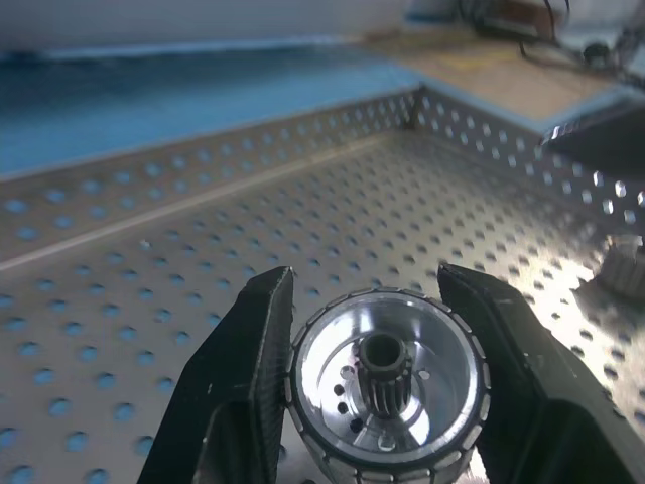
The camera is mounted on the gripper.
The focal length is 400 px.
[request] At what distance from the camera does the roller at (383, 388) appear?
[reply] It's about 0.075 m away.
[request] Please tell me the depth of the point at (129, 333) as seen from the camera.
[reply] I'd say 0.160 m.
[request] What depth does the camera see the point at (622, 276) at?
[reply] Roughly 0.219 m from the viewpoint.
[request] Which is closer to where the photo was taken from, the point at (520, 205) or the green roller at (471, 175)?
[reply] I can't answer that: there isn't a green roller in the photo.
